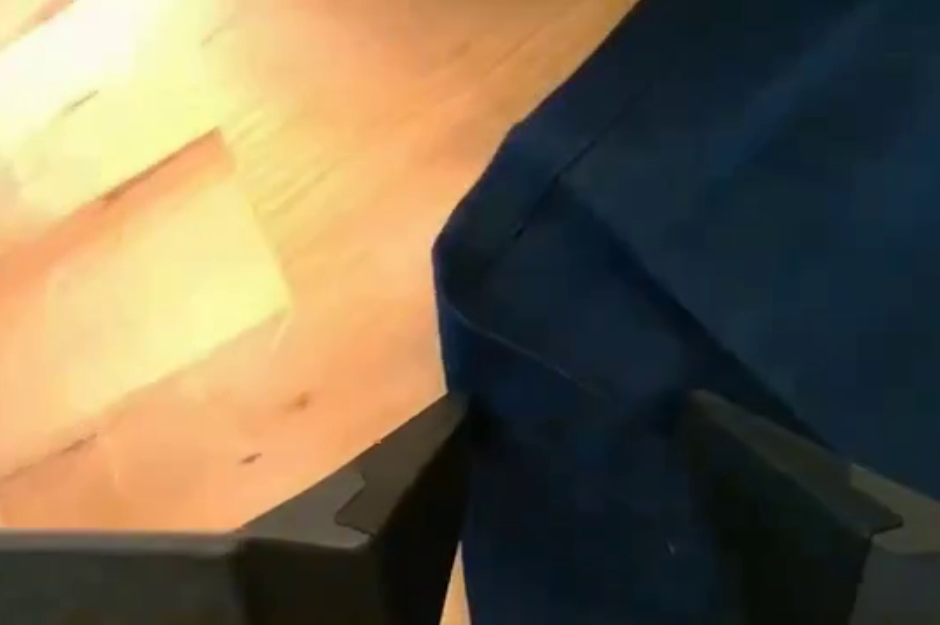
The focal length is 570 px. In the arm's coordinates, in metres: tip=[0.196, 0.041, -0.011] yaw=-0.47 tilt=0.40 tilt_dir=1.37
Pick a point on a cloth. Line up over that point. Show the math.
Cloth: at (729, 259)
Going straight down, the gripper lands at: (576, 414)
Offset right in the picture ≈ 0.029 m
Offset up in the picture ≈ 0.029 m
Picture right, in the arm's axes = (cos(yaw), sin(yaw)) = (cos(-0.47), sin(-0.47)) = (0.892, -0.453)
Picture up, in the arm's axes = (-sin(yaw), cos(yaw)) = (0.453, 0.892)
Move = offset right × picture right + offset up × picture up = 0.029 × (0.892, -0.453) + 0.029 × (0.453, 0.892) = (0.039, 0.013) m
New position = tip + move = (0.196, 0.041) + (0.039, 0.013) = (0.235, 0.054) m
Length of the move = √(0.039² + 0.013²) = 0.041 m
Lined up before moving (within 0.02 m)? 0.041 ≥ 0.02, so no
